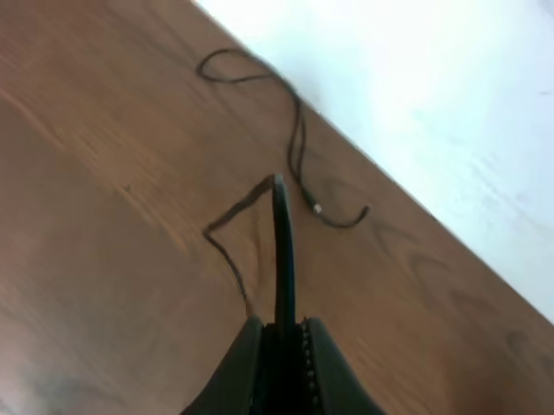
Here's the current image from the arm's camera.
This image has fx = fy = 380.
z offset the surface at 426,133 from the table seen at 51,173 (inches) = 3.3
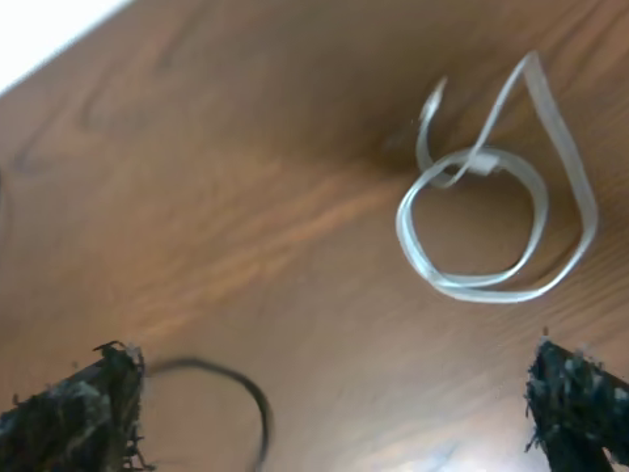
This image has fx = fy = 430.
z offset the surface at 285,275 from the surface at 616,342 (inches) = 3.0
